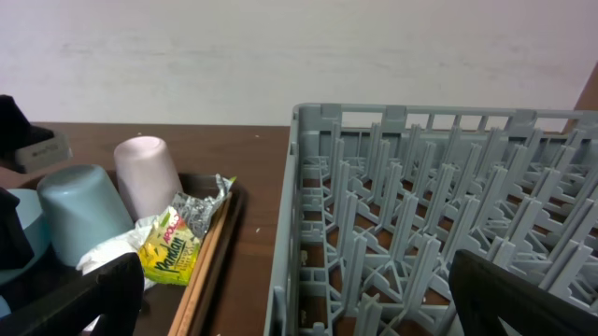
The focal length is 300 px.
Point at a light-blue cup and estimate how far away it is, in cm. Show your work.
Location: (86, 213)
Opposite edges: (60, 171), (97, 243)
Size in pixels = sqrt((97 - 60)^2 + (243 - 171)^2) = 81 px
Actual size ≈ 7.9 cm
Depth = focal length * actual size / size in pixels = 300 * 7.9 / 81 = 29.3 cm
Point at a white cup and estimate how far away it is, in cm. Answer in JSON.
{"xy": [146, 171], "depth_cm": 32.8}
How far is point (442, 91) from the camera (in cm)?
57.6
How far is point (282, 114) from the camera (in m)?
0.603
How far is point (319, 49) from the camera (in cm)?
54.2
